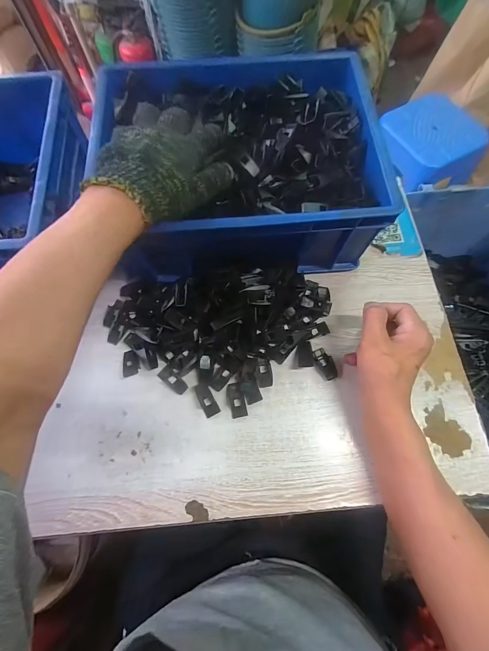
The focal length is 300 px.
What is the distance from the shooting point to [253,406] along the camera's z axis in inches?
14.51

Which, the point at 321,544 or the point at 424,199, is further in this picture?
the point at 424,199

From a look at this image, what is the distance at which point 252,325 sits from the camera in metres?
0.379

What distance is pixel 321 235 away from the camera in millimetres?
463

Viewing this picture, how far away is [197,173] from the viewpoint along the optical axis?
318 mm

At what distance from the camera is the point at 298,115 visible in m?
0.402

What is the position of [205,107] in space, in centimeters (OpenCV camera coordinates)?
(-5.1, -28.6, 39.3)

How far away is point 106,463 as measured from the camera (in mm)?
346

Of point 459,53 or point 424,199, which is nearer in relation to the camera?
point 424,199

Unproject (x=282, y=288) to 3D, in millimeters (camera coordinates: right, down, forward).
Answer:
(51, -50, 402)

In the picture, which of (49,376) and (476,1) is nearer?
(49,376)

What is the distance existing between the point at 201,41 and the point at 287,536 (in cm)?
156.0

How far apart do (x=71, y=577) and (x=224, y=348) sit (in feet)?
2.537

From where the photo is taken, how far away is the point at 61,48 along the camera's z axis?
1390 mm

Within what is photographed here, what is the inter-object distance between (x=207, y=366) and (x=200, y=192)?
20.0 cm

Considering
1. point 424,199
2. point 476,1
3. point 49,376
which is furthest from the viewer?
point 476,1

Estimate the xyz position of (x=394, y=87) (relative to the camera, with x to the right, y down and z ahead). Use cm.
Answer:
(80.7, -127.6, 161.2)

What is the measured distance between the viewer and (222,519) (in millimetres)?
329

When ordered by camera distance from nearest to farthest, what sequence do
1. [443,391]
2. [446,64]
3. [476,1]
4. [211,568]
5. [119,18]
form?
[443,391] → [211,568] → [476,1] → [446,64] → [119,18]

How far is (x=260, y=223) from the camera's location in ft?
1.086

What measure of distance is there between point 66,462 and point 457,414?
469 mm

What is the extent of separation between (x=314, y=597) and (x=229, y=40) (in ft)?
5.149

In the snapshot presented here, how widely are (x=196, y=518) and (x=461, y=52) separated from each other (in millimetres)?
1540
